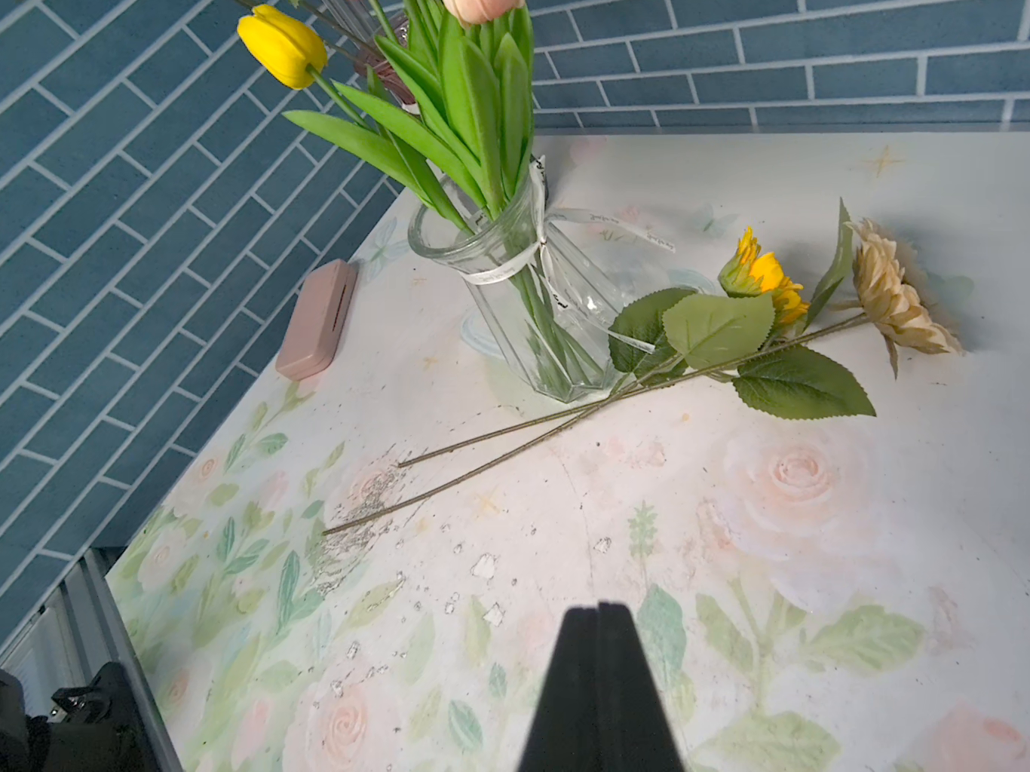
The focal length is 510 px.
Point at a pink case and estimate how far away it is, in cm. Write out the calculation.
Pixel: (323, 302)
Edges: (297, 380), (339, 260)
Size in the image = √((339 − 297)² + (380 − 260)²) = 127 px
Actual size ≈ 16.0 cm
Distance from the camera = focal length × actual size ÷ size in the image = 510 × 16.0 ÷ 127 = 64.3 cm
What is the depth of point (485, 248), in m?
0.319
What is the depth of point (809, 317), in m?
0.336
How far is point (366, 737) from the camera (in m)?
0.368
